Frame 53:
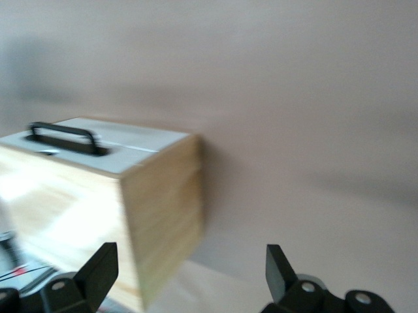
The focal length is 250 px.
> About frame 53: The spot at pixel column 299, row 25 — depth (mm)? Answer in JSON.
{"estimate_mm": 323}
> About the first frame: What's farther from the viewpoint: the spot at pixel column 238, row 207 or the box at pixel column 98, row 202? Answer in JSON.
{"estimate": "spot at pixel column 238, row 207"}
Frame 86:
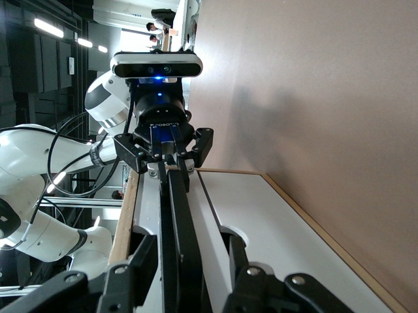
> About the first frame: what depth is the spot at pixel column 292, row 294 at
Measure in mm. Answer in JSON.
{"estimate_mm": 101}
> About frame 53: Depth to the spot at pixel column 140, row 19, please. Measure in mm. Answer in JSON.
{"estimate_mm": 418}
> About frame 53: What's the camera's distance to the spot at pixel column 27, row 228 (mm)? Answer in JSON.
{"estimate_mm": 467}
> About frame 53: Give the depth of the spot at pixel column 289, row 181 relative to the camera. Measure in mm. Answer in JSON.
{"estimate_mm": 406}
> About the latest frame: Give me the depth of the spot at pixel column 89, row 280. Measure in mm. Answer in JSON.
{"estimate_mm": 116}
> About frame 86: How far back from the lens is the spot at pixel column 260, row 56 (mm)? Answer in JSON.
{"estimate_mm": 428}
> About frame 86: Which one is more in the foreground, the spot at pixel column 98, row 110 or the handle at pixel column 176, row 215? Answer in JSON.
{"estimate": "handle at pixel column 176, row 215"}
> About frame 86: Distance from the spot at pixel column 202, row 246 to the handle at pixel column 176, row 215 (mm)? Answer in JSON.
{"estimate_mm": 39}
